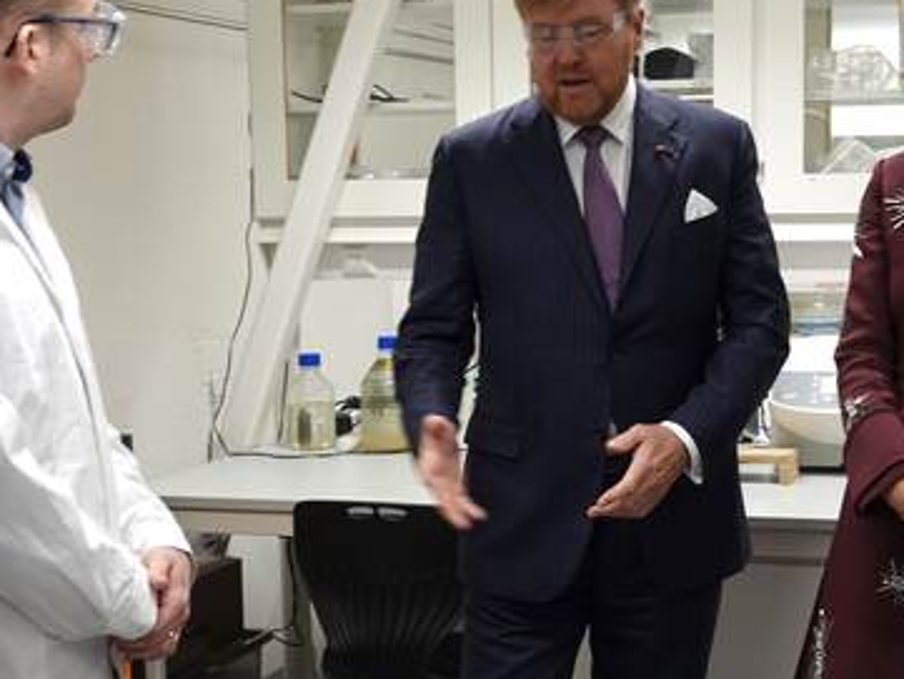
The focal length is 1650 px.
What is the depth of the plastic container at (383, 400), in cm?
400.4
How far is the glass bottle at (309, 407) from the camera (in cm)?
399.4
